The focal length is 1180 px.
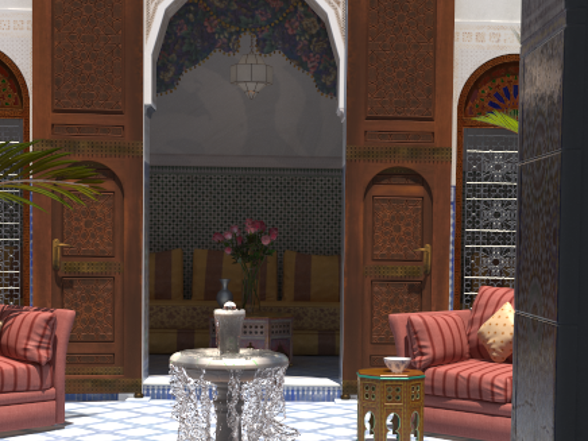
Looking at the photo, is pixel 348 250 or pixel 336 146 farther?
pixel 336 146

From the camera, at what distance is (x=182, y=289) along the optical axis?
853 centimetres

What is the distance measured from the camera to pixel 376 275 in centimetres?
639

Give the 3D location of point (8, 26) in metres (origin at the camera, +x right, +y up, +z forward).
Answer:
(-1.51, 1.02, 6.43)

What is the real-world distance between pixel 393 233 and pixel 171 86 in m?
1.50

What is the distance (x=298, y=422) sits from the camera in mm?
5635

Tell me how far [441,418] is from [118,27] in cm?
272

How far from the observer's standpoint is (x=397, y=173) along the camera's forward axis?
6.40 meters

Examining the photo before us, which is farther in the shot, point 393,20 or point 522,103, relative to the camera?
point 393,20

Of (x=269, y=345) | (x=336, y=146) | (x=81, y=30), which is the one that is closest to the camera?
(x=81, y=30)

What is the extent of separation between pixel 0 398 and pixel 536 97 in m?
3.99

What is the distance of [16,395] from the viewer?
17.3ft

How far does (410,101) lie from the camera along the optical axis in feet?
21.0

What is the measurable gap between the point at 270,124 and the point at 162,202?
977mm

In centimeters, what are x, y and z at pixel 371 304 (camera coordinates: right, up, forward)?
(42, -46, 640)

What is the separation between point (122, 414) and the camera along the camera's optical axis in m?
5.86

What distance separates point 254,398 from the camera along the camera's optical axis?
153 inches

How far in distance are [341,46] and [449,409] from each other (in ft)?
7.22

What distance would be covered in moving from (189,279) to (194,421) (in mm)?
4842

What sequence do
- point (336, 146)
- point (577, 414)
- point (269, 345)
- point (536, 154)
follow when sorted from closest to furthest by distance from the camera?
point (577, 414) < point (536, 154) < point (269, 345) < point (336, 146)

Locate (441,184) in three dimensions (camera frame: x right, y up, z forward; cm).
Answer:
(80, 19, 639)

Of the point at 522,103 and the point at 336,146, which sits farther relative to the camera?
the point at 336,146

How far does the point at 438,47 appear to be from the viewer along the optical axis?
6403 mm
